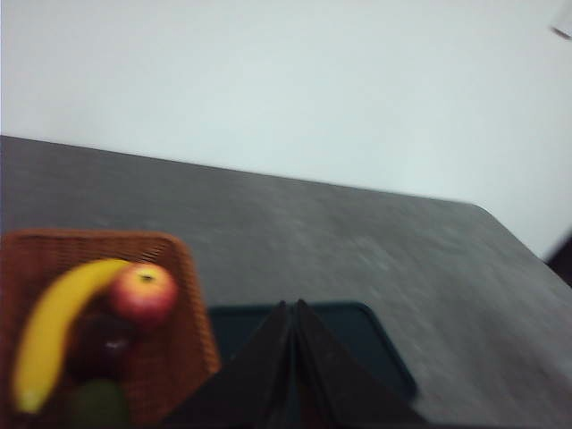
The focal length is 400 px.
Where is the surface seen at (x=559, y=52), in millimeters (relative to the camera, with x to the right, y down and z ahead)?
(613, -375, 934)

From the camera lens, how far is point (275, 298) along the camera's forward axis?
58.6cm

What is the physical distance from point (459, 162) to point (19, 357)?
101.5 cm

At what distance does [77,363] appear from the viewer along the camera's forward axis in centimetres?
36.3

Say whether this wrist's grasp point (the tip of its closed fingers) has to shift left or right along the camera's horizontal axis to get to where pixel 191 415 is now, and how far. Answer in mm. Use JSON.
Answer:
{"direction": "left", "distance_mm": 18}

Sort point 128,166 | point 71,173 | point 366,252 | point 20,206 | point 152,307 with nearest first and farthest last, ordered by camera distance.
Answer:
point 152,307 < point 20,206 < point 71,173 < point 128,166 < point 366,252

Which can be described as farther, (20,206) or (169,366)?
(20,206)

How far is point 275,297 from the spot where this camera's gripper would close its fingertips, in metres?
0.475

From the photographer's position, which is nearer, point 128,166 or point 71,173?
point 71,173

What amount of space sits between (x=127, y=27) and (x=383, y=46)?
45.8 cm

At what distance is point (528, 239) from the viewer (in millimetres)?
1400

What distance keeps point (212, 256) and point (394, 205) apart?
554mm

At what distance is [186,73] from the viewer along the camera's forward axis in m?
0.690

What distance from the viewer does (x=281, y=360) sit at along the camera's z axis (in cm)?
9.3

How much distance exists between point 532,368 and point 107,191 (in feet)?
2.465

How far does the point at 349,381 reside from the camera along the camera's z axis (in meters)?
0.078

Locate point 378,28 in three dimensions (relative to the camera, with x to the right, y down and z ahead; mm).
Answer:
(159, -346, 756)

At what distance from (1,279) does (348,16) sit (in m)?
0.652

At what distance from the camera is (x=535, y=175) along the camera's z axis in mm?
1202

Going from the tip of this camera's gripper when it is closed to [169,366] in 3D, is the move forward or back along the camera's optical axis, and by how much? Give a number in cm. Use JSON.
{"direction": "forward", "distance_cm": 29.8}

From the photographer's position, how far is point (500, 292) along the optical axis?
848 mm

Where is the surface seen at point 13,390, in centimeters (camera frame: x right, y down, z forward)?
(-22.6, 14.3, 32.9)

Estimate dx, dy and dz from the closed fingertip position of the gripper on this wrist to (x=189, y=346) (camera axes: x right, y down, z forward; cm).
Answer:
(-10.6, 10.4, 29.0)

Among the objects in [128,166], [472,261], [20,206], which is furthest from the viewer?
[472,261]

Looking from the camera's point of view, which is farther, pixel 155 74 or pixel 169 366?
pixel 155 74

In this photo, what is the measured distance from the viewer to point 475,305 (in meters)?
0.773

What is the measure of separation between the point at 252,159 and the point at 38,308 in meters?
0.535
